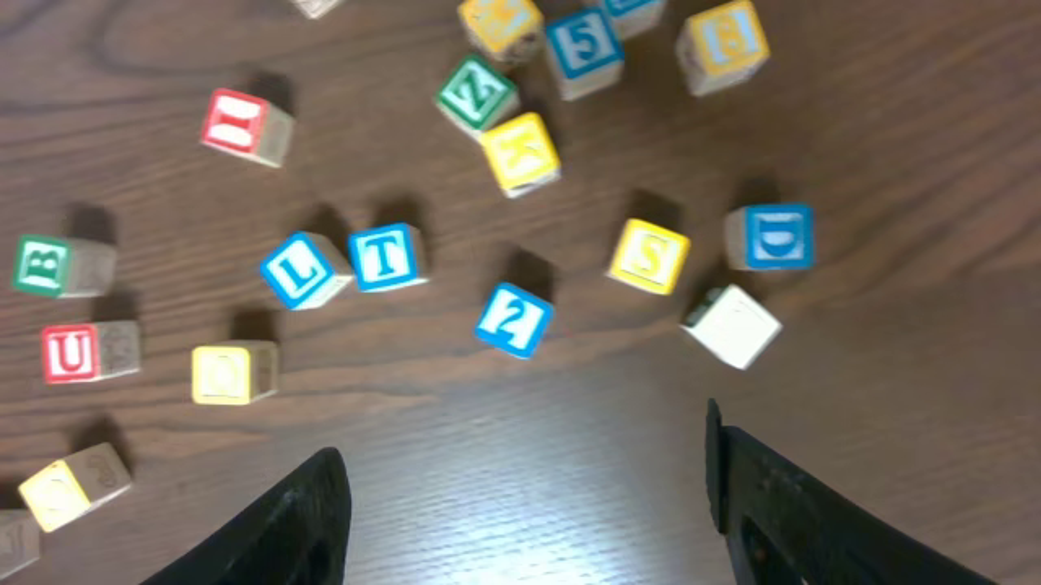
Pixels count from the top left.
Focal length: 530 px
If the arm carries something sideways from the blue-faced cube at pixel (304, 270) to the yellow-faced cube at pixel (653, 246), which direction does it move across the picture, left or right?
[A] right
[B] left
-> [A] right
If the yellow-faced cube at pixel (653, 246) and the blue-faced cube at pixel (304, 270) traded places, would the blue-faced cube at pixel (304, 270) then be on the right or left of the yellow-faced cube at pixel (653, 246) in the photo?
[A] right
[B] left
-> [A] right
